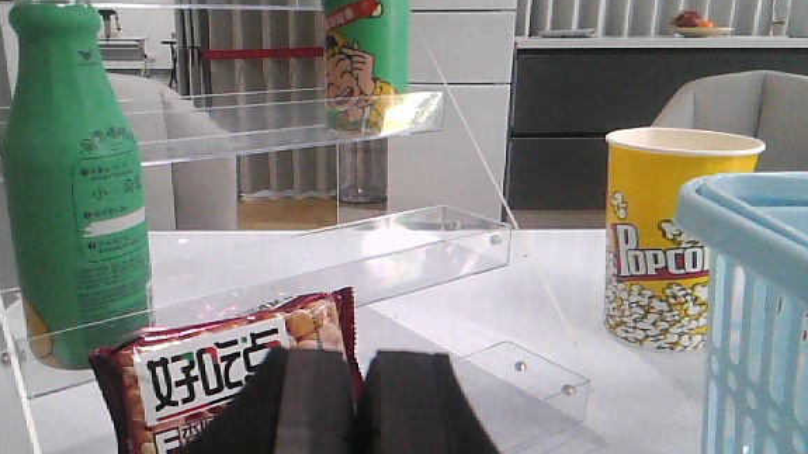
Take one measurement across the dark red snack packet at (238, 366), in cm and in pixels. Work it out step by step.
Actual span ~ 13.7 cm
Edges: (111, 417), (353, 321)
Apparent span = sqrt((353 - 111)**2 + (417 - 321)**2) = 260 px
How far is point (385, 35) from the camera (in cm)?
49.9
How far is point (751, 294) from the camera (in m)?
0.333
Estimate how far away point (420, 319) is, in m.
0.666
